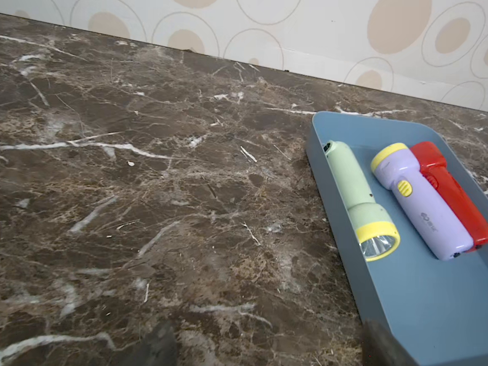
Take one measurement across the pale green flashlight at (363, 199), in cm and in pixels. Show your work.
Real size ≈ 11.7 cm
Edge pixels: (342, 142), (385, 256)
Size in the image = √((385 − 342)² + (256 − 142)²) = 122 px
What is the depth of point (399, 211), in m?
0.32
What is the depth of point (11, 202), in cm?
21.7
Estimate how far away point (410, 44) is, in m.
0.50
